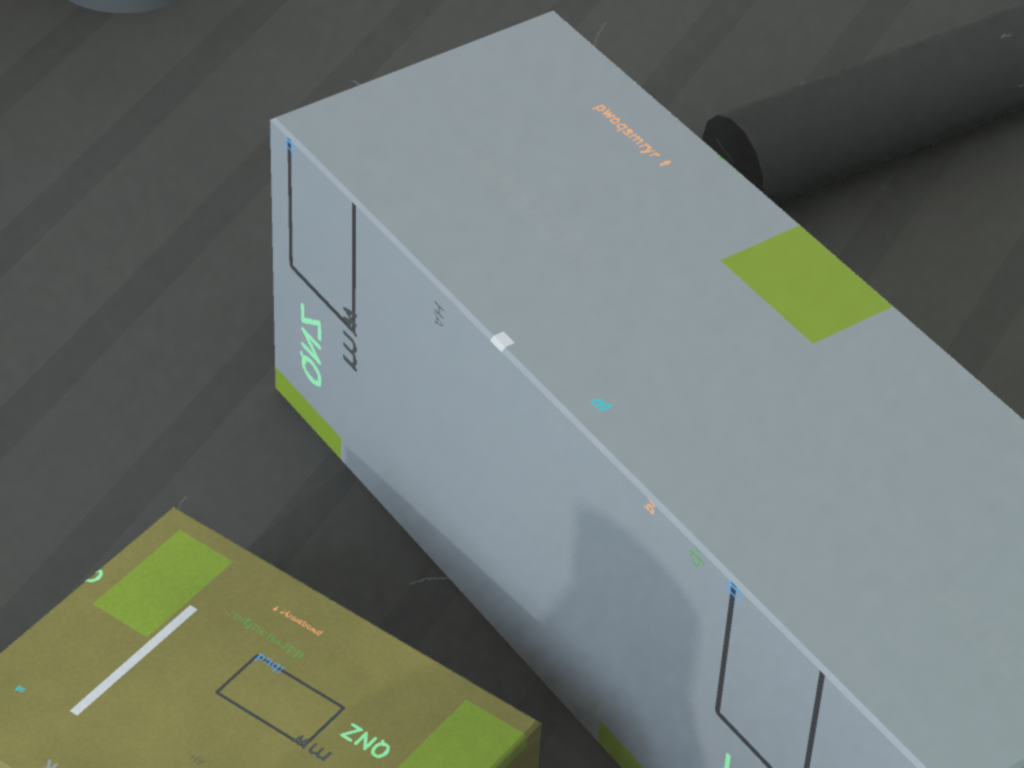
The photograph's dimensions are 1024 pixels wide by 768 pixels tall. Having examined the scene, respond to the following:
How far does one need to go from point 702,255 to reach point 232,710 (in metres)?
0.126

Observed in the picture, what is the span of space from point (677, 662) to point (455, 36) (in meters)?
0.255

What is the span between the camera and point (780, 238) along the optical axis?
1.919 feet

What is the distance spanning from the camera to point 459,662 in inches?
23.72

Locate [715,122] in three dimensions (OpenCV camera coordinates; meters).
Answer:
(0.048, -0.061, 0.701)

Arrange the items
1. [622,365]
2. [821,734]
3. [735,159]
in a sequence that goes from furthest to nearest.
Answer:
[735,159]
[622,365]
[821,734]

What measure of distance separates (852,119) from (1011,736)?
23.9 cm

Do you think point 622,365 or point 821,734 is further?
point 622,365

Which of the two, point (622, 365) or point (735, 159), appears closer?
point (622, 365)

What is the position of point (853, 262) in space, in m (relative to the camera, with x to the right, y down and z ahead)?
(0.080, -0.028, 0.698)

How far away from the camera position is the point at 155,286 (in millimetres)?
682

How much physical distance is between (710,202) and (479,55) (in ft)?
0.213

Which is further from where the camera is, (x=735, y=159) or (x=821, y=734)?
(x=735, y=159)

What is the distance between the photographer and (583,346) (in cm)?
56.0

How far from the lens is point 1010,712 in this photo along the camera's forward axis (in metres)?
0.498

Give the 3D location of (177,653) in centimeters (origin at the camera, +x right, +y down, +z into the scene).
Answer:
(-6.3, 5.1, 56.3)

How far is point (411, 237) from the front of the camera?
1.905 feet

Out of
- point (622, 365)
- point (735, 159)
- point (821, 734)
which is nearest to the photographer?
point (821, 734)

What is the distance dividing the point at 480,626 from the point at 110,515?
83 mm

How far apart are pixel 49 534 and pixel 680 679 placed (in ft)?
0.492

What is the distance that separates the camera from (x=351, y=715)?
554mm

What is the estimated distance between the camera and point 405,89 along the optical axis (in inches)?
24.20

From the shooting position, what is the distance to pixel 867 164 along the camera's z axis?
710 millimetres
